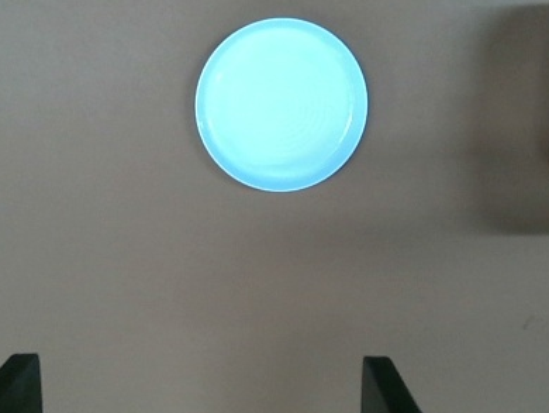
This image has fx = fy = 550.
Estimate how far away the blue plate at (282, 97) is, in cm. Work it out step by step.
True size: about 18.5 cm
Edges: (281, 19), (281, 190)
Size in pixels = 190 - 19 = 171 px
Depth = focal length * true size / size in pixels = 550 * 18.5 / 171 = 59.5 cm
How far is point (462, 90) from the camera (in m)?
0.603
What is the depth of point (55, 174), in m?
0.617
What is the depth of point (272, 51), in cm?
59.0
